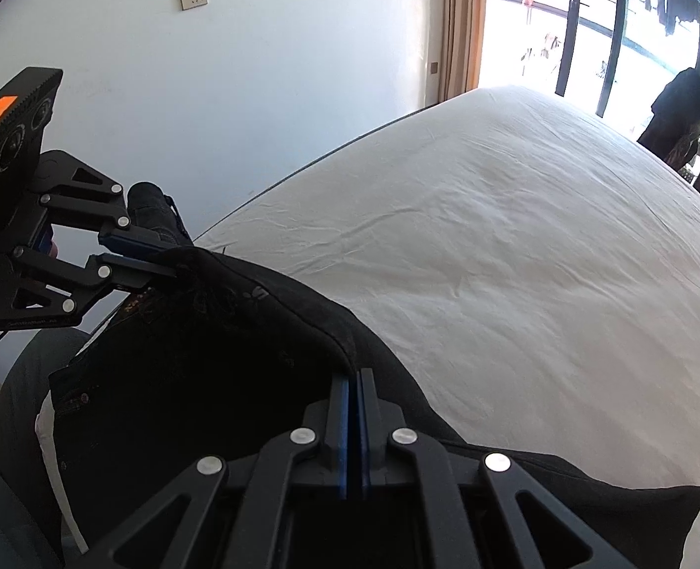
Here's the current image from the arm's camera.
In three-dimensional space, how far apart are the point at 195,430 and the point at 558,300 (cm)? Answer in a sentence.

The actual distance between the point at 195,430 and the point at 558,300 is close to 38.8 centimetres.

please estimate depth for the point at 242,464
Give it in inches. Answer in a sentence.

From the lens, the point at 242,464 is about 2.7 inches away.

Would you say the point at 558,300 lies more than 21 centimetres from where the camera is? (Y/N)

Y

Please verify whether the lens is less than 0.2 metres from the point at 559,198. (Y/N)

N

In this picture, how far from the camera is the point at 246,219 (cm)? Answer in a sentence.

The distance between the lens and the point at 246,219 is 40.2 centimetres.

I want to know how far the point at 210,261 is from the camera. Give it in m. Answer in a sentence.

The point at 210,261 has a depth from the camera of 0.143 metres.

